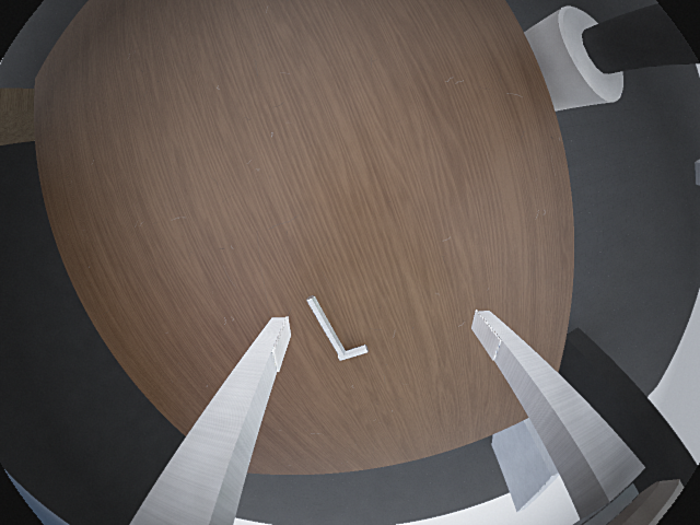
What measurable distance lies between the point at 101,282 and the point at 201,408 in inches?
7.30

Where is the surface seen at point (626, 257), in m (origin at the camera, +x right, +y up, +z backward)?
(1.542, 0.027, -0.783)

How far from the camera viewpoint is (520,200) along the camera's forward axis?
0.143 meters

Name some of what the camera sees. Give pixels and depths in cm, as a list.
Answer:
- hex key (331, 334): 17.4 cm

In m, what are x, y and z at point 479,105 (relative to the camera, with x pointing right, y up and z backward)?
(0.082, 0.100, -0.123)

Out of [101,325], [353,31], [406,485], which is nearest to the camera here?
[353,31]

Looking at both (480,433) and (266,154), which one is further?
(480,433)

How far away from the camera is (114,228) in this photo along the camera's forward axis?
15.3 centimetres

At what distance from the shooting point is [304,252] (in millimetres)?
159

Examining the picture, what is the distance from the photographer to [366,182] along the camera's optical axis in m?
0.143

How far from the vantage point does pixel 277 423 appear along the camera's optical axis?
22.8cm

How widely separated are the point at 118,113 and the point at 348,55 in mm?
192

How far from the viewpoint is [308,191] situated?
0.146 m

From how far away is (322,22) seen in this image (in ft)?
0.346

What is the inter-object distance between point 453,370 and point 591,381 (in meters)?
1.270

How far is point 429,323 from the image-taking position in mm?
177

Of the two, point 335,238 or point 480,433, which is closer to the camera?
point 335,238

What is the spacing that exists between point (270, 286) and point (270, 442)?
0.740 feet
